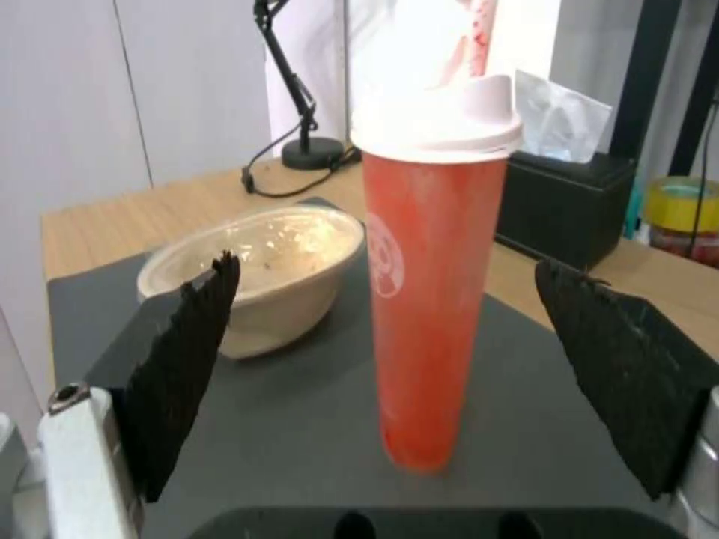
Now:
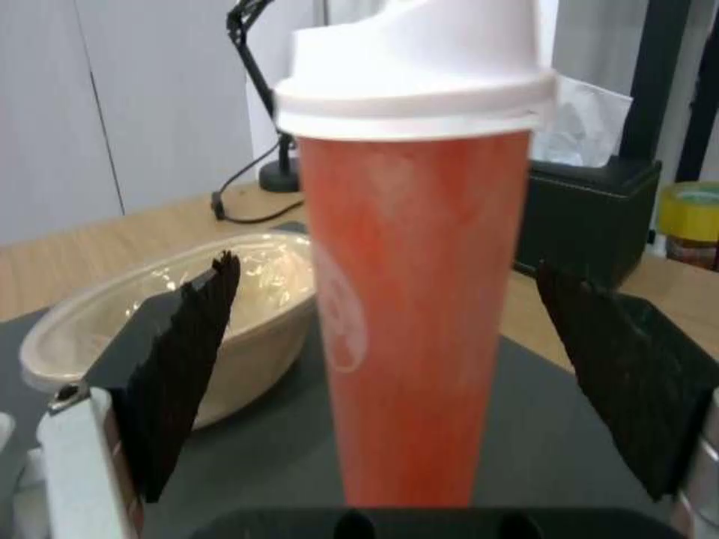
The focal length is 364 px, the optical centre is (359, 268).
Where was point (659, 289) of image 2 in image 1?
[630, 268]
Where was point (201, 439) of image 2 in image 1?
[260, 363]
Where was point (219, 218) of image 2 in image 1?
[250, 191]
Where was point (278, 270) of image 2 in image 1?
[314, 238]
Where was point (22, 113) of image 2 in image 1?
[62, 85]
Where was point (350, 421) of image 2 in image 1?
[388, 329]
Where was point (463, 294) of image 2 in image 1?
[462, 247]
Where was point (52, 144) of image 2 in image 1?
[88, 114]
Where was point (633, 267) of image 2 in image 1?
[610, 250]
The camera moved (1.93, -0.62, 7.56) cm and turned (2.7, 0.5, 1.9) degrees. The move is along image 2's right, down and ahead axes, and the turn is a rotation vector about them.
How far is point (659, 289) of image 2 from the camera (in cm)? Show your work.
In image 1: (630, 268)
Lens distortion: small
Without the rotation = (630, 268) rotated by (-2.7, -0.5, -1.9) degrees = (625, 276)
Parallax in x = 625 − 659 = -34 px
Pixels from centre = 625 − 359 = 266 px
Depth = (focal length × move right − pixels from centre × move ahead) / parallax = (364 × 1.93 − 266 × 7.56) / (-34) = (702.52 − 2010.96) / (-34) = -1308.44 / (-34) = 38.5 cm
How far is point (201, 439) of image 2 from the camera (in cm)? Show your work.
In image 1: (260, 363)
Lens distortion: small, but non-square pixels can throw off triangulation
Depth by eye ≈ 25.5 cm
